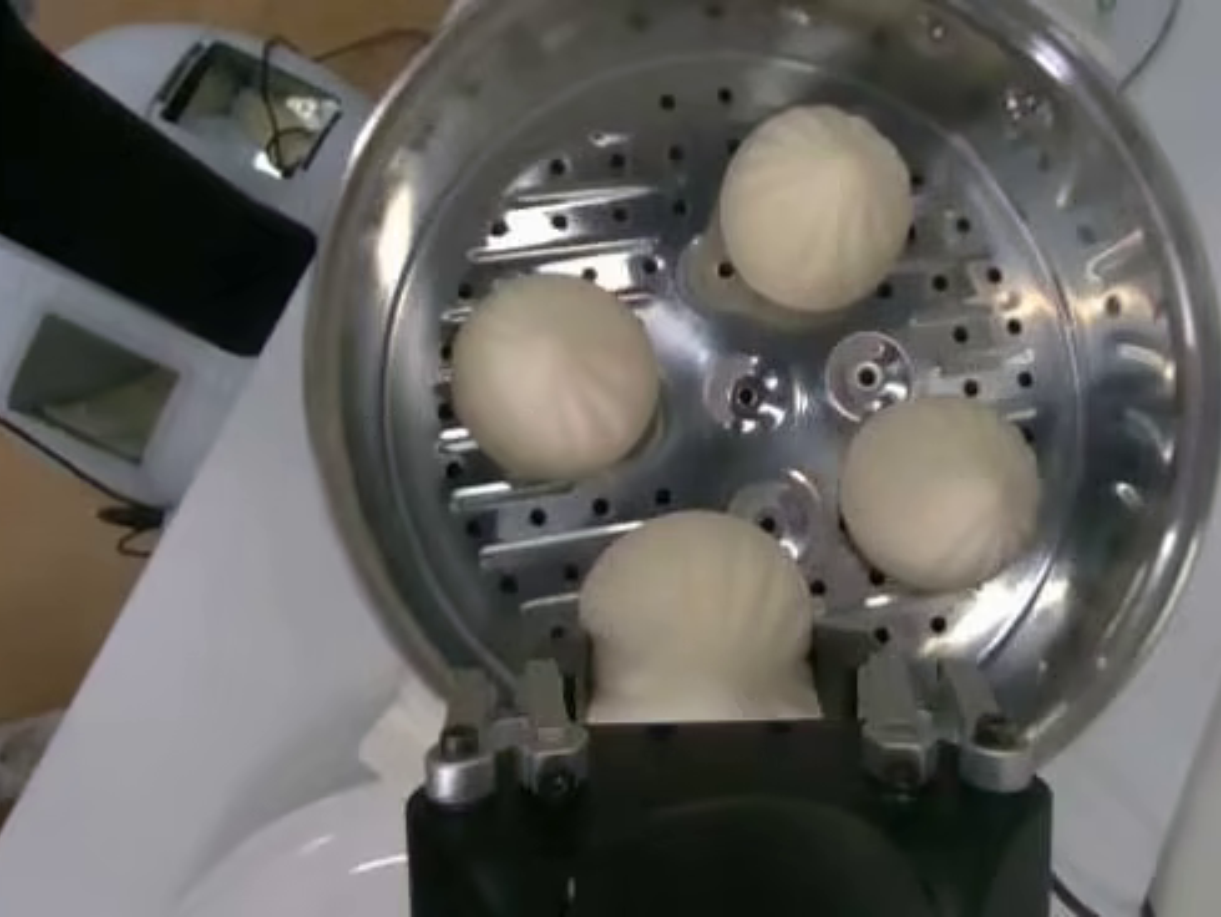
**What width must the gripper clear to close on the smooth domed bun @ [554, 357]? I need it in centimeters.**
~7.0 cm

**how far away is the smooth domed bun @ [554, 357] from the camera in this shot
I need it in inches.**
~10.8 in

